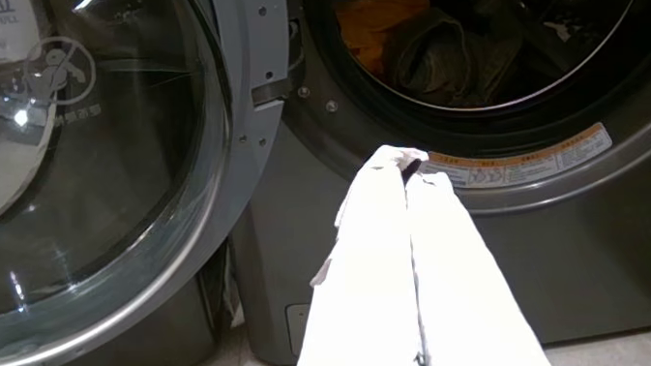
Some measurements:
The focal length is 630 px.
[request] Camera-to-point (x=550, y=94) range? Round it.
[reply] 0.81 m
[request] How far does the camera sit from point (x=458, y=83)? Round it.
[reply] 0.98 m
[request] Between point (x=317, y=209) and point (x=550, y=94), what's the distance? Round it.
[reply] 0.33 m
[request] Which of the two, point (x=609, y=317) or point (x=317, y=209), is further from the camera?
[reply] Point (x=609, y=317)
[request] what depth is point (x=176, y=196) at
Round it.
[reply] 0.60 m
